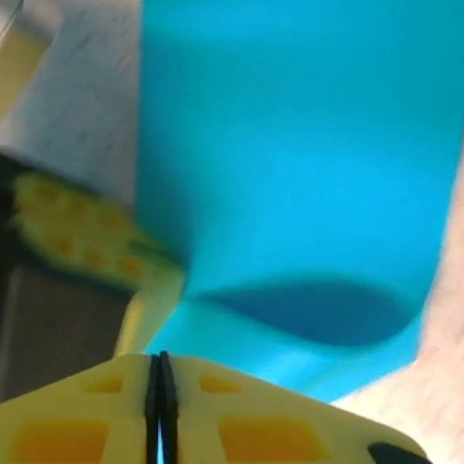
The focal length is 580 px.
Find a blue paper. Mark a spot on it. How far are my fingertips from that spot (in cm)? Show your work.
Where the fingertips would meet: pixel (160, 383), depth ≈ 9.3 cm
Blue paper: pixel (305, 99), depth ≈ 16.4 cm
Forward = object depth − fingertip depth = 16.4 − 9.3 = 7.1 cm
Right of the fingertips ≈ 4.2 cm
Down from the fingertips ≈ -5.4 cm
Straight-line distance = √(forward² + right² + down²) = √(7.1² + 4.2² + (-5.4)²) = 9.9 cm
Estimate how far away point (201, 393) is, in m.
0.075
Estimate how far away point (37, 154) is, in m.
0.233
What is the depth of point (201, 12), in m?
0.182
